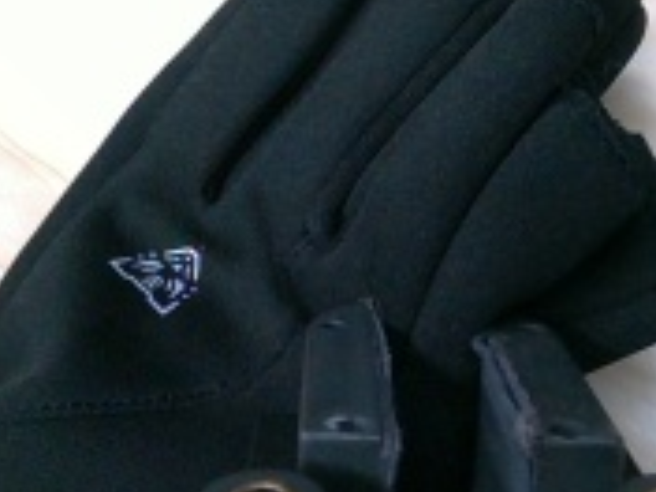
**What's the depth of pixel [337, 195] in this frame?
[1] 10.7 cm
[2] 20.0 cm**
1

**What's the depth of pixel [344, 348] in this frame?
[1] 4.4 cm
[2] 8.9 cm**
2

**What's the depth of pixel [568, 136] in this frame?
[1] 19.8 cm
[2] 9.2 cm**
2

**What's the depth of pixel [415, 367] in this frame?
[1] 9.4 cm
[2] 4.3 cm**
1

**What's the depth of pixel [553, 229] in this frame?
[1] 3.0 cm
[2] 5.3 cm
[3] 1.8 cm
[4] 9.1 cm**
4

